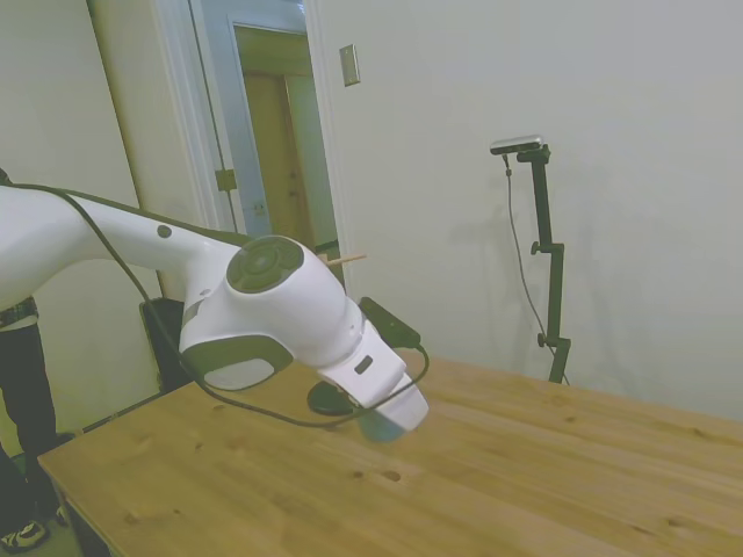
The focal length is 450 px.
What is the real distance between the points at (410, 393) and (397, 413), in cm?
2.5
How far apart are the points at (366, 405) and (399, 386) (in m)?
0.04
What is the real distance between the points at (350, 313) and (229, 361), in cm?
12.6
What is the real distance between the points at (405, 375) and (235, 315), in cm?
19.2
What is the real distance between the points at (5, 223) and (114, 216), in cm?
10.1
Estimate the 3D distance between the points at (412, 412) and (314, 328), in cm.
15.8
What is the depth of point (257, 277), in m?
0.40
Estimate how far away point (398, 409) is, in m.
0.49
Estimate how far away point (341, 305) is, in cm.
44.8
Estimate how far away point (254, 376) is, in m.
0.45
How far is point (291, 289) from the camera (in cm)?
39.8
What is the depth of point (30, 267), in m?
0.35
